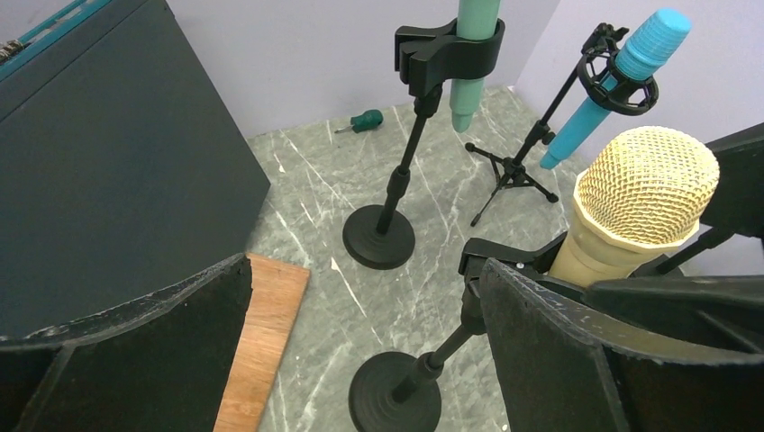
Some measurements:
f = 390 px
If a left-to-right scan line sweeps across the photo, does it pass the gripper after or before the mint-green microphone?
Before.
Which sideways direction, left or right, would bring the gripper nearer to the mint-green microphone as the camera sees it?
Right.
